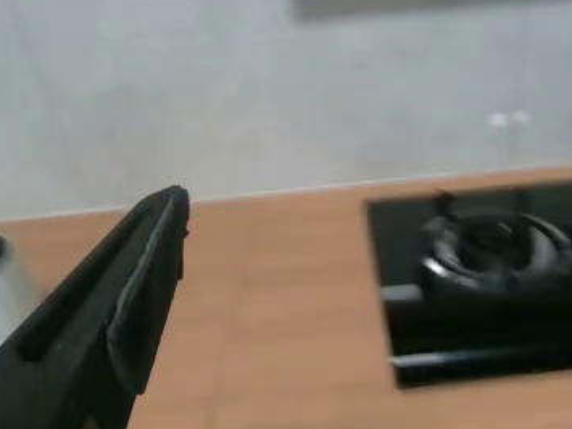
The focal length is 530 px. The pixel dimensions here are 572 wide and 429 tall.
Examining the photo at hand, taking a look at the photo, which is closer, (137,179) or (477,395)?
(477,395)

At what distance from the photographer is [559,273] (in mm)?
675

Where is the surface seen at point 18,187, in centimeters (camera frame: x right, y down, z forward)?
(-48.5, -4.9, 103.2)

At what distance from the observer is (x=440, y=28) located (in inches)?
33.86

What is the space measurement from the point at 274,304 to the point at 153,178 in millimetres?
411

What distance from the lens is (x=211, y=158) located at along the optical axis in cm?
98.9

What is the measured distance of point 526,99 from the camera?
918 millimetres

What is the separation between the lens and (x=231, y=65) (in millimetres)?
902

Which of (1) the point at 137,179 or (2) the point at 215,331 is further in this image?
(1) the point at 137,179

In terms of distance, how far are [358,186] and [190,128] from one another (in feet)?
1.053

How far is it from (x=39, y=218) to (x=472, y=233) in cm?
78.7

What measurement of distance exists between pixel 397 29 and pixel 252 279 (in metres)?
0.473

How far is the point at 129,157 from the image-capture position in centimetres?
99.2

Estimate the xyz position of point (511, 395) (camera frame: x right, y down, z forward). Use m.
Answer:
(0.234, 0.189, 0.522)

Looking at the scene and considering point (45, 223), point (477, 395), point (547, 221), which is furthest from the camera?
point (45, 223)

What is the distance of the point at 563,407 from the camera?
1.644 feet

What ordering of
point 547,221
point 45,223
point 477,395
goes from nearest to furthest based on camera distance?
point 477,395
point 547,221
point 45,223

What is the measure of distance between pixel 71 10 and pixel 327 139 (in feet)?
1.500

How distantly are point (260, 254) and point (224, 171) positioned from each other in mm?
233

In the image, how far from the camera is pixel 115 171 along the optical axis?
3.309ft

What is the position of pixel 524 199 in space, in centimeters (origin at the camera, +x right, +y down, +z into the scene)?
(40.8, -2.6, 86.1)

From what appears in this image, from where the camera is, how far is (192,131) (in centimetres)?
96.4
